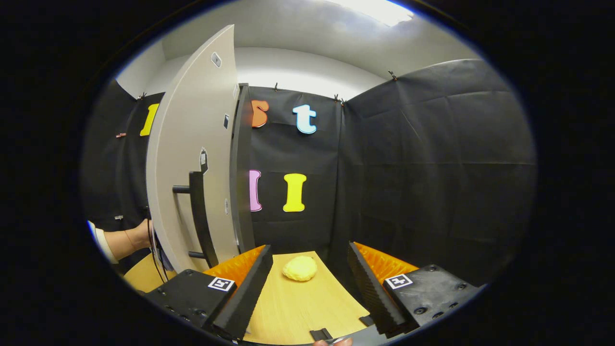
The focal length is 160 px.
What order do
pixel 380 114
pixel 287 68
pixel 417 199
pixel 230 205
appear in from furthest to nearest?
1. pixel 287 68
2. pixel 380 114
3. pixel 417 199
4. pixel 230 205

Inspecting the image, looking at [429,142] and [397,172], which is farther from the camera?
[397,172]

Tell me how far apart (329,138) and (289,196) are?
531 millimetres

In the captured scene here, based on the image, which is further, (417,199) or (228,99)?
(417,199)

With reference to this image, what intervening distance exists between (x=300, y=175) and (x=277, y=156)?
8.20 inches

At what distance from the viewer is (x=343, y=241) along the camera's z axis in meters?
1.009

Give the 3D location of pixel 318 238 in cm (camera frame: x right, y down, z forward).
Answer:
(8.1, 54.4, 112.8)

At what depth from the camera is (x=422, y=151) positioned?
0.521 m

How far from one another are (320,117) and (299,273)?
1.054 metres

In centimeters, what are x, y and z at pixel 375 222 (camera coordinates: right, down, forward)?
(36.6, 28.3, 76.6)

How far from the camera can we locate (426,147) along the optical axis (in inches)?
19.76

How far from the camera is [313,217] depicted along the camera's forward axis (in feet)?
3.605

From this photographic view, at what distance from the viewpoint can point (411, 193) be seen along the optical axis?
0.578 m

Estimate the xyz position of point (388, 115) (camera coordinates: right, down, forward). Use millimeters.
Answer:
(418, -360, 670)

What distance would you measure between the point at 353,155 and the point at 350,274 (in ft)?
3.141

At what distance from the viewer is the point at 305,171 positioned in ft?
3.401

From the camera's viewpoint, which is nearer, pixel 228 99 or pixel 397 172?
pixel 228 99

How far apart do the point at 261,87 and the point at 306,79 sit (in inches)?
15.13

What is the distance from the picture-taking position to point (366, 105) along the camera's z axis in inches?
31.75

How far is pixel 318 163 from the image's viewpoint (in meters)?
1.056

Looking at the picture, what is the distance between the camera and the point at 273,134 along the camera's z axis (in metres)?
0.928

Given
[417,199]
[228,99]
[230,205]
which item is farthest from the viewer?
[417,199]

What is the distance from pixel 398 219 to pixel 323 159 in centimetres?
65.8
